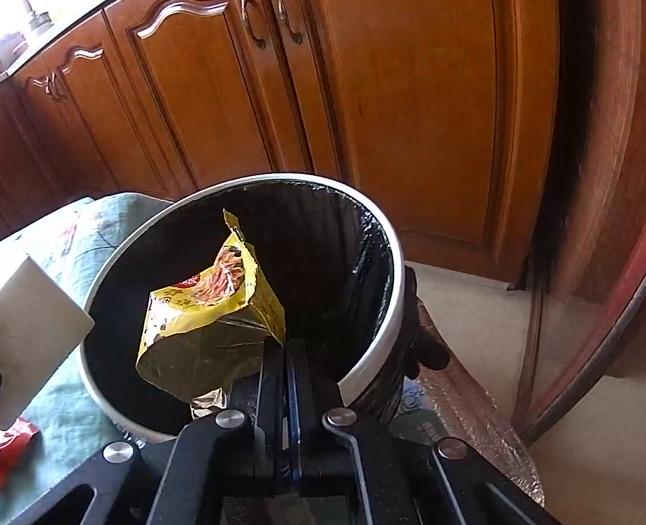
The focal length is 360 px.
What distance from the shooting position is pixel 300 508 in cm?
28.3

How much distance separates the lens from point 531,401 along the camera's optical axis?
495 millimetres

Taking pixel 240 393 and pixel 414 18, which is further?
pixel 414 18

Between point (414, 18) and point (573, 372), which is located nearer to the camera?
point (573, 372)

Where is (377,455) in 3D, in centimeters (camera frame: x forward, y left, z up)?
(6.8, -1.2, -4.0)

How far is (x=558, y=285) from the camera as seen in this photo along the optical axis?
1.851 feet

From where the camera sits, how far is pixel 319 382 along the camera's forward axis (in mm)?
99

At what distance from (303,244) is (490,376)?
1.700 ft

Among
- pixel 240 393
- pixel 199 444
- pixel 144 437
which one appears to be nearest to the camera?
pixel 199 444

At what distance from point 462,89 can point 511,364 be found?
19.53 inches

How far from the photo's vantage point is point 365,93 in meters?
0.542

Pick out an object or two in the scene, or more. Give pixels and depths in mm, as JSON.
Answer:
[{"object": "yellow crinkled snack wrapper", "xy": [207, 320], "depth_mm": 109}, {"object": "bin", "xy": [378, 338], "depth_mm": 149}]

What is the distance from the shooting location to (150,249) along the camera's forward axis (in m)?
0.248

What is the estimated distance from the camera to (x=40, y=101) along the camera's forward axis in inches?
36.60

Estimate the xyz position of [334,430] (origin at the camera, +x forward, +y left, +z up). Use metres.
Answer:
(0.076, -0.003, -0.038)

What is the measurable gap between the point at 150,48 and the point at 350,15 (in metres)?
0.464

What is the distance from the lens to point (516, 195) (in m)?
0.546

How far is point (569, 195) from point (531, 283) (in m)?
0.250
